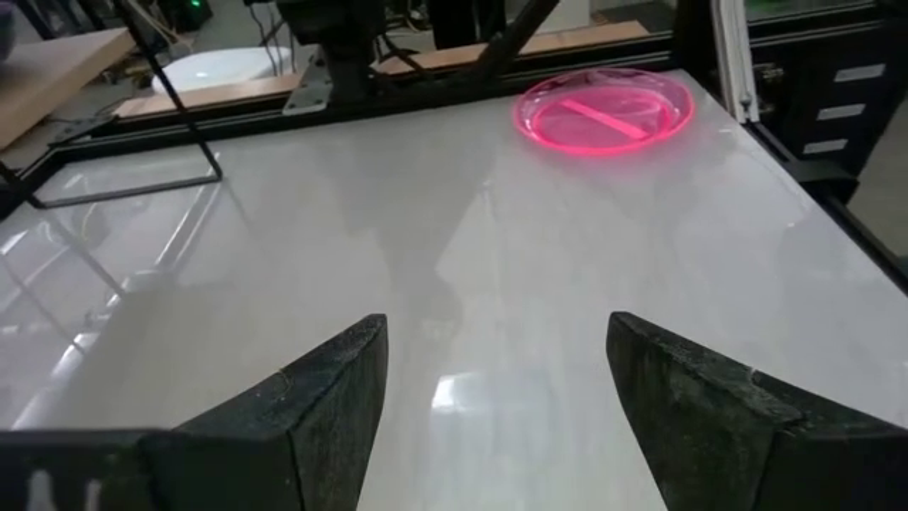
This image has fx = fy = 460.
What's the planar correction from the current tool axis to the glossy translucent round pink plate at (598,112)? right: 11.8 cm, up: 3.8 cm
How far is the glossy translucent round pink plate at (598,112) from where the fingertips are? 37.1 cm
